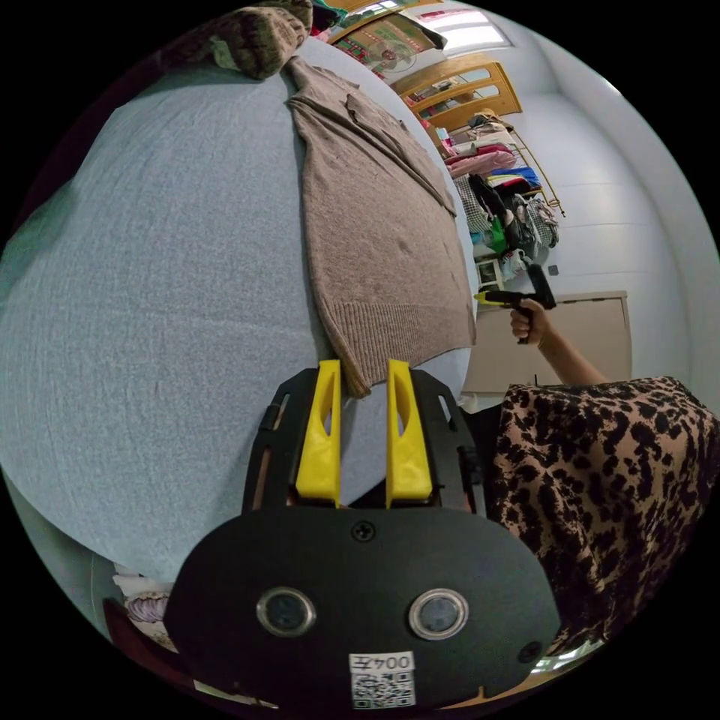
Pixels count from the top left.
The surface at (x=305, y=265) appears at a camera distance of 16cm.
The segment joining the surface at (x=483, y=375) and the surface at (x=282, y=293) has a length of 246cm.
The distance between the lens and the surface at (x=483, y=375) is 216cm.
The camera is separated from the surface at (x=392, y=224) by 26cm.
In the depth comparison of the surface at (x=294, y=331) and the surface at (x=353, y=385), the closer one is the surface at (x=294, y=331).
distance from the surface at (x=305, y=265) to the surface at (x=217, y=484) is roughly 18cm
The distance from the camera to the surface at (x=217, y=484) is 11cm.
